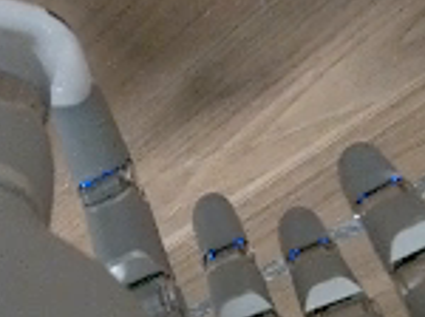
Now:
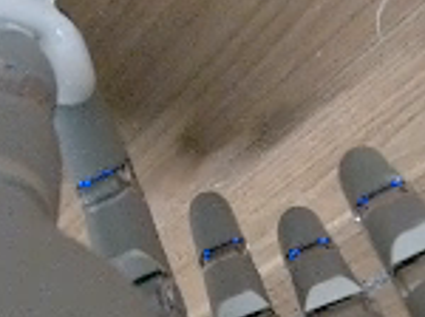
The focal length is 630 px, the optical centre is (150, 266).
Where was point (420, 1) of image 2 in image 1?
out of view
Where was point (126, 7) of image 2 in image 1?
out of view
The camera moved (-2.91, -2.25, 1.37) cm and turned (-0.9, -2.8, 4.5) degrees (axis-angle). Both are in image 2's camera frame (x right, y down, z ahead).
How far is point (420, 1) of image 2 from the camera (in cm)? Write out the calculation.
In image 1: out of view, so can't triangulate
Depth by eye ~ 18.5 cm
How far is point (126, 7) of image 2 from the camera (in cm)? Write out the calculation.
In image 1: out of view, so can't triangulate
Depth by eye ~ 16.8 cm
